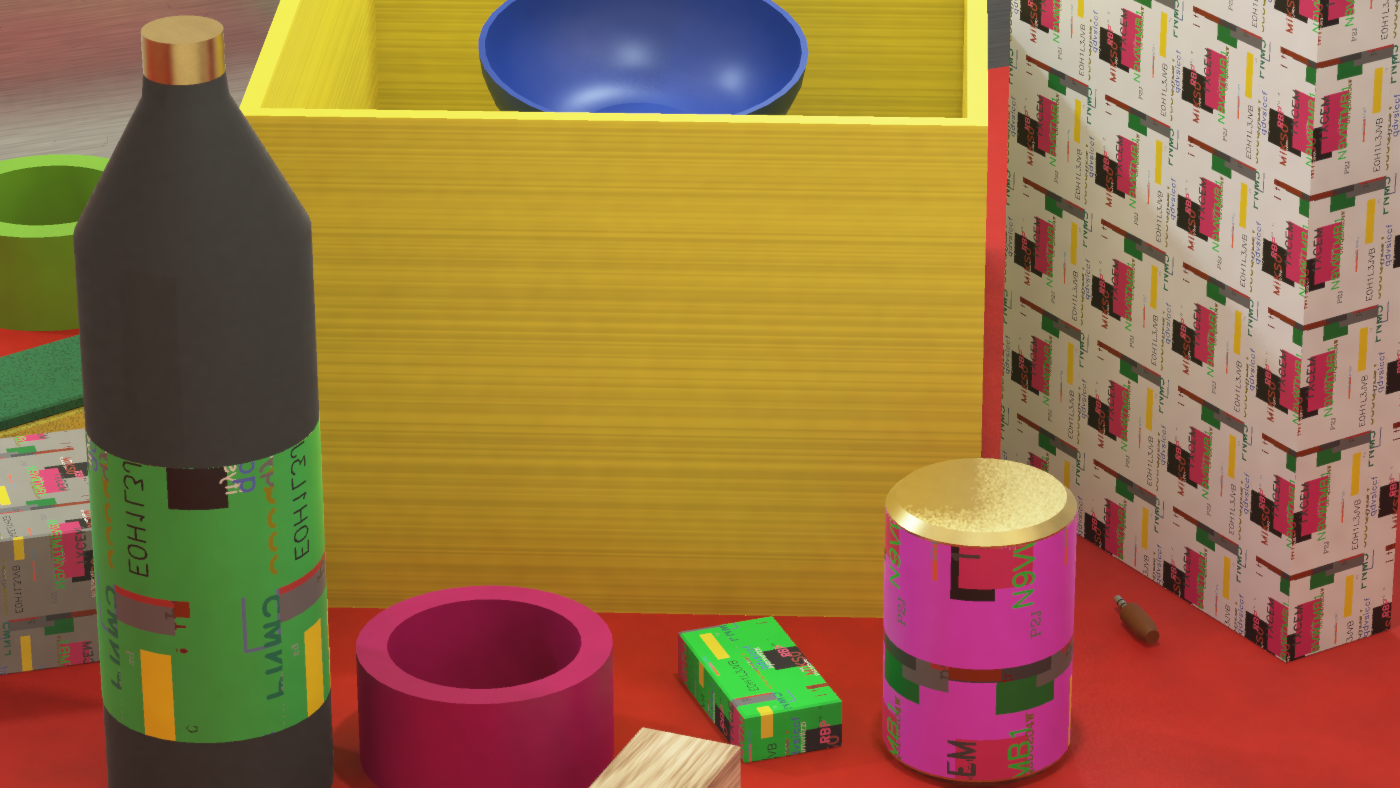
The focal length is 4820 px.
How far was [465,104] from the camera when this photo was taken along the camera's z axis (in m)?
2.340

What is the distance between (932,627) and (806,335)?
162 millimetres

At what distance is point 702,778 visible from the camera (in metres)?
1.815

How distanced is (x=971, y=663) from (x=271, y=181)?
32.8 centimetres

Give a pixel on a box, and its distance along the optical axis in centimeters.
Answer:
(759, 689), 190.3 centimeters

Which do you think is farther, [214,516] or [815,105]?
[815,105]

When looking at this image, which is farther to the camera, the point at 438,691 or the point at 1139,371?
the point at 1139,371

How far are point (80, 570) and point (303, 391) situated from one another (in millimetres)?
203

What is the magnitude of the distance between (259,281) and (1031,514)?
31.2cm

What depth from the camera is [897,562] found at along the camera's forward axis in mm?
1851

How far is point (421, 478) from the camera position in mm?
1989

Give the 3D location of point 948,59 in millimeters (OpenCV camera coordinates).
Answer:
(120, -161, 2317)

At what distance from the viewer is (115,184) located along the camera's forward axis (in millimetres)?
1759

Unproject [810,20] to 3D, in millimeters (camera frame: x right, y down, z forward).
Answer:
(53, -179, 2313)

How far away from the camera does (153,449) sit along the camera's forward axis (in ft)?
5.830

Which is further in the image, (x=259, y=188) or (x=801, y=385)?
(x=801, y=385)

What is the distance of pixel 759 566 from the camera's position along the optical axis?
6.554ft

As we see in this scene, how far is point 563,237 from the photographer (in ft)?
6.367

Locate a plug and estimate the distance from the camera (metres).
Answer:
(1137, 621), 1.982 metres
